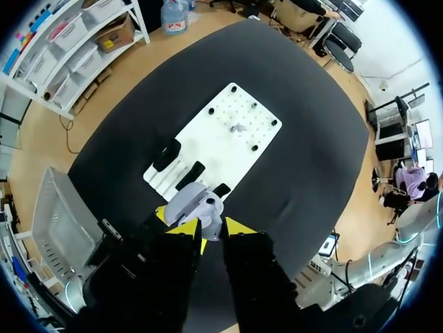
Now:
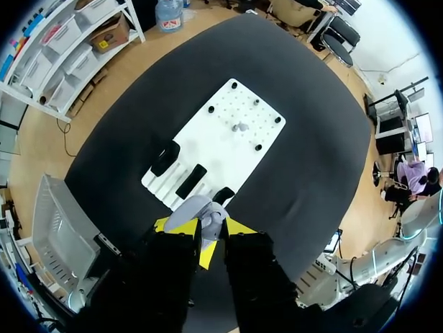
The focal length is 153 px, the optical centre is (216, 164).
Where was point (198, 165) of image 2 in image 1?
[197, 162]
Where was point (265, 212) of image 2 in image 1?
[259, 210]
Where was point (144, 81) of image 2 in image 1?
[149, 82]
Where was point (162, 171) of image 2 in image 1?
[163, 168]
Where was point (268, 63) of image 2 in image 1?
[267, 68]
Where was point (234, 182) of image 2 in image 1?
[231, 180]
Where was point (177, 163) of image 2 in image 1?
[177, 160]
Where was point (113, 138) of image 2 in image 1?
[117, 134]
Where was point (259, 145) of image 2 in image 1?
[256, 146]
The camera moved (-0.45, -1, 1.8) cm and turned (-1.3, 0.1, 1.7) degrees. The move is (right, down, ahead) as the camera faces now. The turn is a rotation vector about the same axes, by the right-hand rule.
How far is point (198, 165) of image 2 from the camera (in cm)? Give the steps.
Same point in image 1: (197, 162)
Lens distortion: small
Without the rotation = (197, 162) rotated by (1.3, -0.1, -1.7) degrees = (197, 159)
Disparity in y = 159 - 165 = -6 px, too small to triangulate
Estimated depth ≈ 24.7 cm
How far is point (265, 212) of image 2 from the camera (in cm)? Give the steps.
Same point in image 1: (259, 210)
Lens distortion: small
Without the rotation = (259, 210) rotated by (1.3, -0.1, -1.7) degrees = (260, 205)
Disparity in y = 205 - 212 = -7 px, too small to triangulate
Estimated depth ≈ 29.5 cm
